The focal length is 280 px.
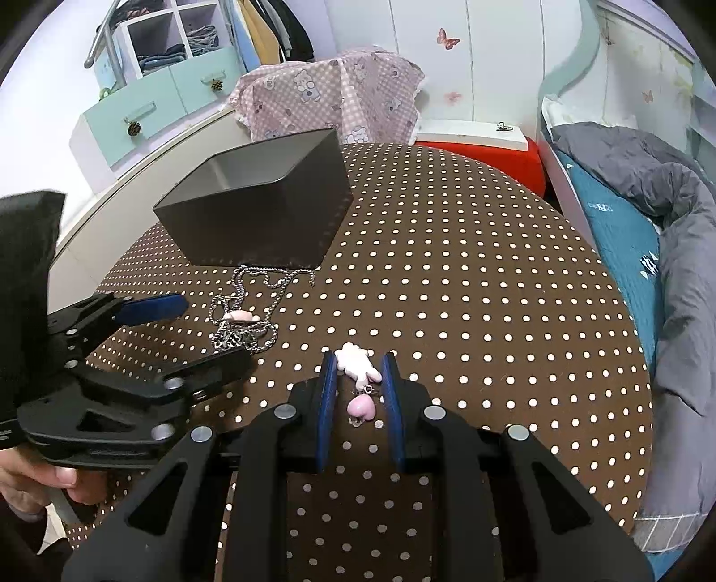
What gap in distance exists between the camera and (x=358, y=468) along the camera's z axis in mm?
101

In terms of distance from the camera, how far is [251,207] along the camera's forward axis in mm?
152

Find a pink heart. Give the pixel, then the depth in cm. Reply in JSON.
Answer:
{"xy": [360, 408], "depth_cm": 11.3}

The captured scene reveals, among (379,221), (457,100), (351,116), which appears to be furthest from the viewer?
(457,100)

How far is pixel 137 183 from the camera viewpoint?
0.589m

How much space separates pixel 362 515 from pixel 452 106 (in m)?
1.662

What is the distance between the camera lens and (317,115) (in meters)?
0.830

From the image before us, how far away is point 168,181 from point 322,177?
2.698ft

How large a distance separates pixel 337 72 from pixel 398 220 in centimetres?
82.2

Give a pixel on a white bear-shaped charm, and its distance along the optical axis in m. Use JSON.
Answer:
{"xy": [356, 361], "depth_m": 0.128}

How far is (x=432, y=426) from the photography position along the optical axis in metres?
0.072

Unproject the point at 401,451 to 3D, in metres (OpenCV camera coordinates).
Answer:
(0.013, 0.045, 0.069)

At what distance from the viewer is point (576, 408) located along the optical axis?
9.2 cm

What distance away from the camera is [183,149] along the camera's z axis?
702mm

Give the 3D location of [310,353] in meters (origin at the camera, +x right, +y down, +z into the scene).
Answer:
(-0.024, 0.033, 0.144)

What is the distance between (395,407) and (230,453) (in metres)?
0.054

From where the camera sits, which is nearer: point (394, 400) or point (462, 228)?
point (394, 400)

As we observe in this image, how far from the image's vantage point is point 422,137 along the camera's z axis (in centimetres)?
116.5

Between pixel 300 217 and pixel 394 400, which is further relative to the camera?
pixel 300 217
